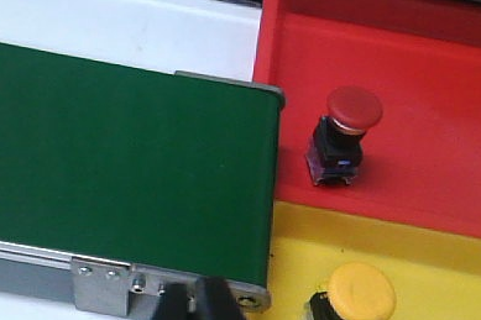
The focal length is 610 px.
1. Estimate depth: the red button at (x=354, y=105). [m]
Roughly 0.411 m.
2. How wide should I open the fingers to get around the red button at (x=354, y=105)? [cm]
It measures about 3.6 cm.
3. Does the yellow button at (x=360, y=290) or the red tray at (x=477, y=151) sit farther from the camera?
The red tray is further.
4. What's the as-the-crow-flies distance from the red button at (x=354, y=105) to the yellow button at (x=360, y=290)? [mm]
My estimate is 134 mm.
